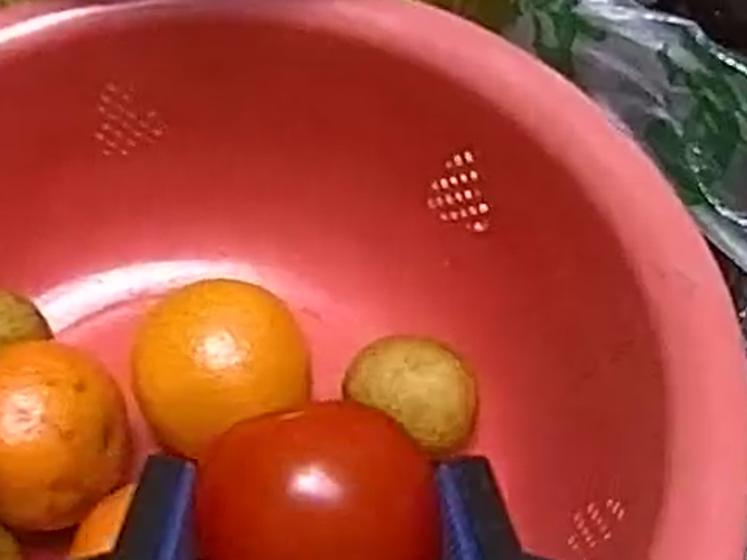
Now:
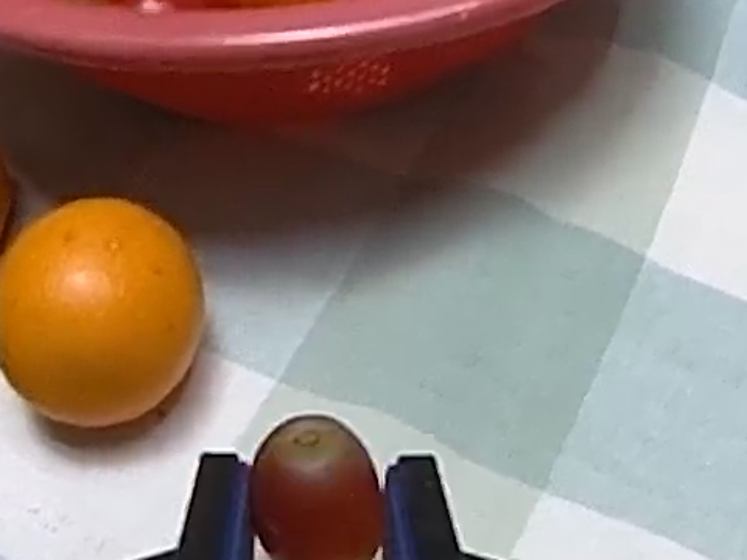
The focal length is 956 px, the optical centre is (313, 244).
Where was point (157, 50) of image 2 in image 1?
out of view
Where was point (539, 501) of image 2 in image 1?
out of view
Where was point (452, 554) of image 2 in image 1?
on the gripper
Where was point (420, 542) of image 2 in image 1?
on the gripper
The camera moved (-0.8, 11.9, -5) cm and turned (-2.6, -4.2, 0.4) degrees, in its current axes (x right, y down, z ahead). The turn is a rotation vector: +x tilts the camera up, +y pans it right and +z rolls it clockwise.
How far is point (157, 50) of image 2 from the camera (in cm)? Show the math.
In image 1: out of view, so can't triangulate
Depth ≈ 14.8 cm
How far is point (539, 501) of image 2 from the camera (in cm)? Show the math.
In image 1: out of view, so can't triangulate
Depth ≈ 15.6 cm
